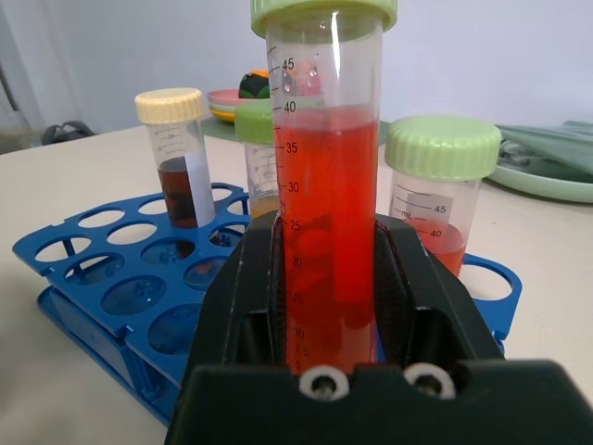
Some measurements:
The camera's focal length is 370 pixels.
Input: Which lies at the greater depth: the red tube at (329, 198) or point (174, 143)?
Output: point (174, 143)
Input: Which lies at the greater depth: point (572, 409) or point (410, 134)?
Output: point (410, 134)
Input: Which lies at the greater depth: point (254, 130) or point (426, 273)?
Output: point (254, 130)
